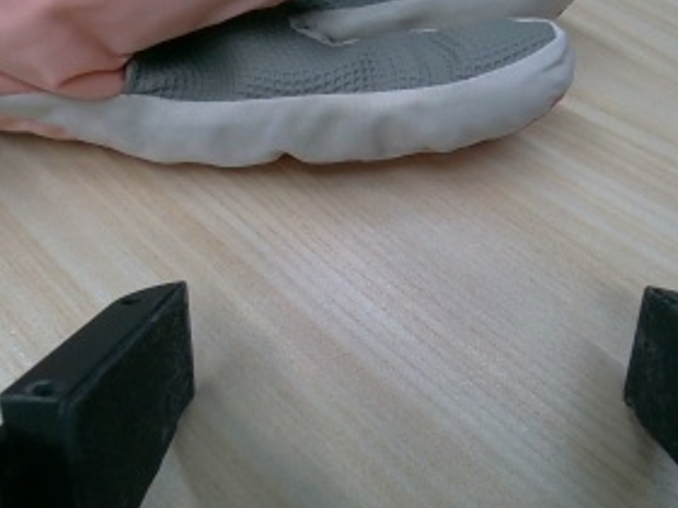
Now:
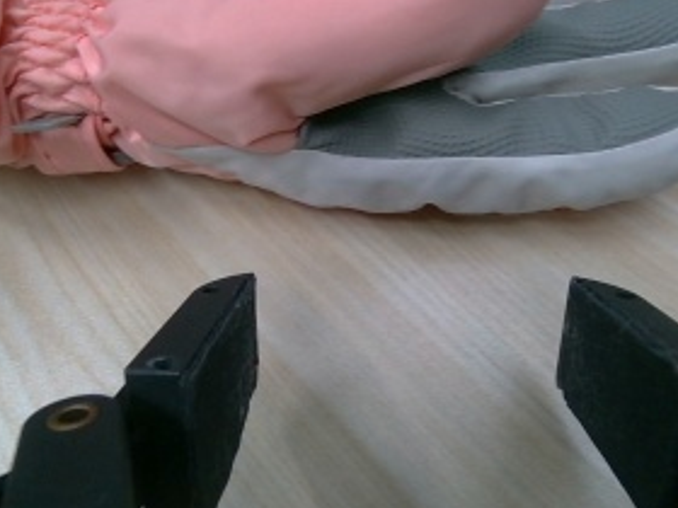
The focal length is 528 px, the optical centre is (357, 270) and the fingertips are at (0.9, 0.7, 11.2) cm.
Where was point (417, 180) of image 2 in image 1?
[262, 124]
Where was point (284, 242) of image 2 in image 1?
[131, 206]
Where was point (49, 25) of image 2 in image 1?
out of view
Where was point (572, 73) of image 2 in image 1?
[430, 9]
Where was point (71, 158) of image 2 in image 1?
out of view
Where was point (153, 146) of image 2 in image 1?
out of view
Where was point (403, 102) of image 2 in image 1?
[242, 40]
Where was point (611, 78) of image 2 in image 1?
[470, 14]
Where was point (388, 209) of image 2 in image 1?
[239, 161]
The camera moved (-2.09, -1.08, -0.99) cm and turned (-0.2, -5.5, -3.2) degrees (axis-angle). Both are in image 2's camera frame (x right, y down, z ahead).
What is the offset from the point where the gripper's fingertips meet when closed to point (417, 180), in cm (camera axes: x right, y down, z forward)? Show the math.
In image 1: (262, 124)
Lens distortion: small
Corrected for the turn = (262, 124) rotated by (0.2, 5.5, 3.2) degrees = (322, 120)
Disparity in x = 322 - 417 = -95 px
Pixels from centre = 322 - 357 = -35 px
Depth = (focal length * move right - pixels from centre * move ahead) / disparity = (528 * (-2.09) - (-35) * (-0.99)) / (-95) = (-1103.52 - 34.65) / (-95) = -1138.17 / (-95) = 12.0 cm
Right of the camera = (x - centre x) * depth / focal length = (417 - 357) * 12.0 / 528 = 1.4 cm
Down from the camera = (y - centre y) * depth / focal length = (180 - 270) * 12.0 / 528 = -2.0 cm
From the fingertips = (right, down, depth) - fingertips = (1.4, -2.0, 12.0) - (0.9, 0.7, 11.2) = (0.5, -2.7, 0.8) cm
Is that point where the fingertips would close? no
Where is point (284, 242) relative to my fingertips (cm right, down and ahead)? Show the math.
In image 1: (131, 206)
Lens distortion: small
Corrected for the turn = (131, 206) rotated by (0.2, 5.5, 3.2) degrees = (192, 196)
Disparity in x = 192 - 284 = -92 px
Pixels from centre = 192 - 357 = -165 px
Depth = (focal length * move right - pixels from centre * move ahead) / disparity = (528 * (-2.09) - (-165) * (-0.99)) / (-92) = (-1103.52 - 163.35) / (-92) = -1266.87 / (-92) = 13.8 cm
Right of the camera = (x - centre x) * depth / focal length = (284 - 357) * 13.8 / 528 = -1.9 cm
Down from the camera = (y - centre y) * depth / focal length = (242 - 270) * 13.8 / 528 = -0.7 cm
From the fingertips = (right, down, depth) - fingertips = (-1.9, -0.7, 13.8) - (0.9, 0.7, 11.2) = (-2.8, -1.4, 2.6) cm
Is that point where the fingertips would close? no
